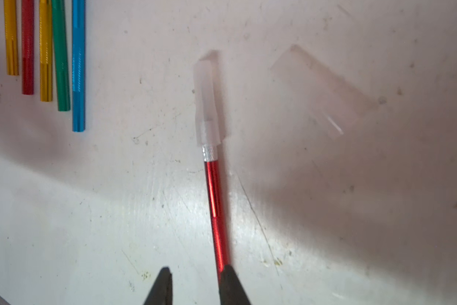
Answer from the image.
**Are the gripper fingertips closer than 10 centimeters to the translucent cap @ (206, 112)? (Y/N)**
Y

